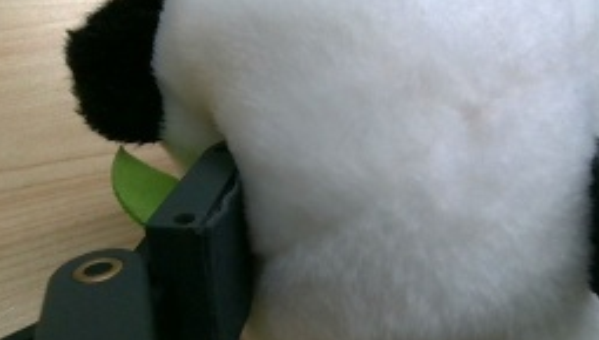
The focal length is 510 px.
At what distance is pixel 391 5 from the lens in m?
0.09

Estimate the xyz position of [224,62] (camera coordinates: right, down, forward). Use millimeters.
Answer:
(-14, -20, 98)

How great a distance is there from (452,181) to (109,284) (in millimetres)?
55

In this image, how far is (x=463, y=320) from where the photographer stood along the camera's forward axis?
8.8 centimetres

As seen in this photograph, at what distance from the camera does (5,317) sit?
136 mm

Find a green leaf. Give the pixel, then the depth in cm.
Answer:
(142, 188), 12.5 cm

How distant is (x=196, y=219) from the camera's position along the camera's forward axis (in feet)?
0.24

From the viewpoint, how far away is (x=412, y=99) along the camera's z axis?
8.6 centimetres

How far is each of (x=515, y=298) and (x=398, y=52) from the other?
49mm

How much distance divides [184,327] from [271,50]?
49mm

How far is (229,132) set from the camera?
8.8cm

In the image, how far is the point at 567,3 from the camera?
90mm

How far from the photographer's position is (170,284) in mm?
73

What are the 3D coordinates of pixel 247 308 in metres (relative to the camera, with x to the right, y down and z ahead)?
(-0.009, 0.025, 0.094)

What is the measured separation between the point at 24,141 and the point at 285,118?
111mm

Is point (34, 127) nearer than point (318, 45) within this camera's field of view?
No

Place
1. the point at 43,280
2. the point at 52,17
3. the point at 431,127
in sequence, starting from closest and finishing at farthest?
the point at 431,127
the point at 43,280
the point at 52,17
